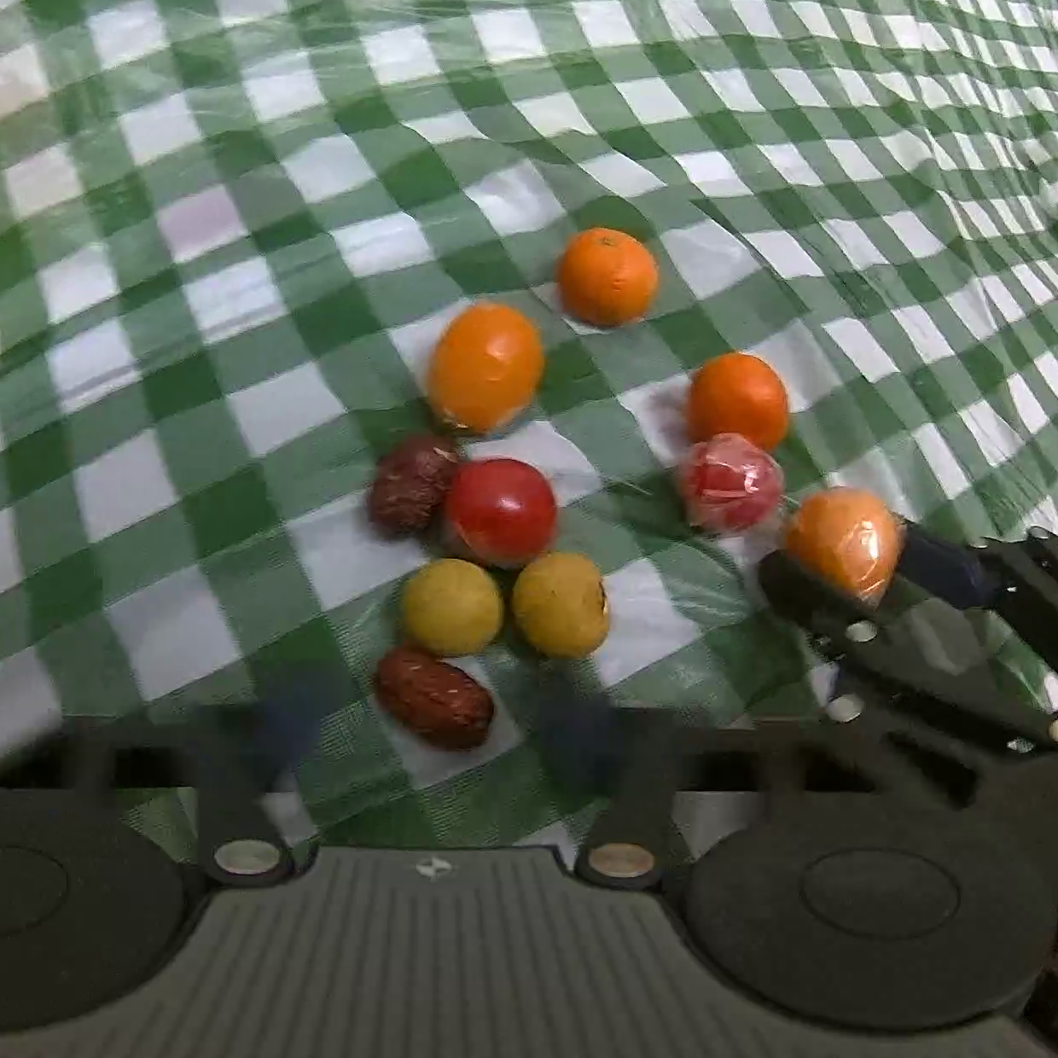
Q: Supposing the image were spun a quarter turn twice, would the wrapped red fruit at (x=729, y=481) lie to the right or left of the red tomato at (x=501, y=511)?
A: left
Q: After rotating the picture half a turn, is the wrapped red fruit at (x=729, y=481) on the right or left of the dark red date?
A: left
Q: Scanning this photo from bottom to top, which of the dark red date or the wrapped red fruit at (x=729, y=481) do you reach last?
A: the wrapped red fruit
